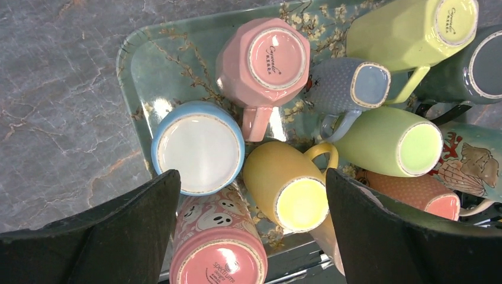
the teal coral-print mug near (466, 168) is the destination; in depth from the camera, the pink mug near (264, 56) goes farther
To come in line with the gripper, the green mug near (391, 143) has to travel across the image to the left.
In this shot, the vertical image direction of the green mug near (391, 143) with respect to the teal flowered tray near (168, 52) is down.
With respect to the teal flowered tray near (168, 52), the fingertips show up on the right side of the frame.
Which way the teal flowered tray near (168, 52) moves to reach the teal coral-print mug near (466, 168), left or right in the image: right.
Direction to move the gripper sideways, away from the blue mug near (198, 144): right.
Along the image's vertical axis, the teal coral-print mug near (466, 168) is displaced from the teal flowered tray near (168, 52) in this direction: down.
